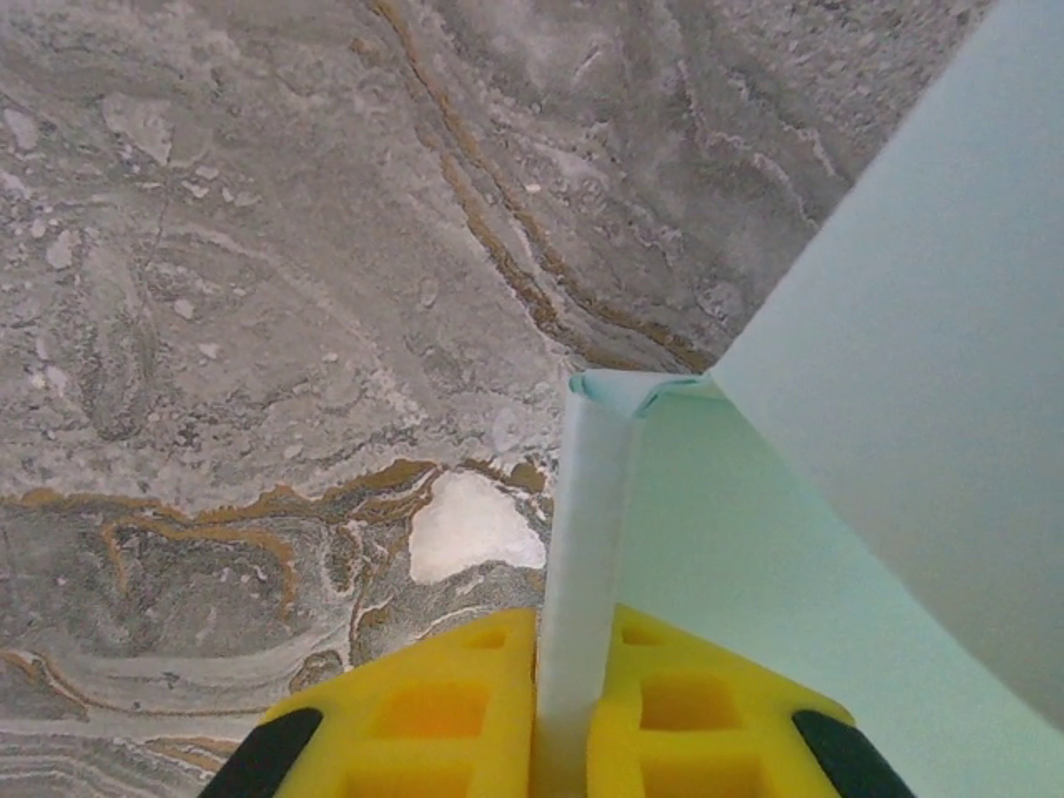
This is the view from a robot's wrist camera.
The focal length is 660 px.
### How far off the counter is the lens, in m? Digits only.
0.101

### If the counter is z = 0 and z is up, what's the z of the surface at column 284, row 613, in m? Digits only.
0.000

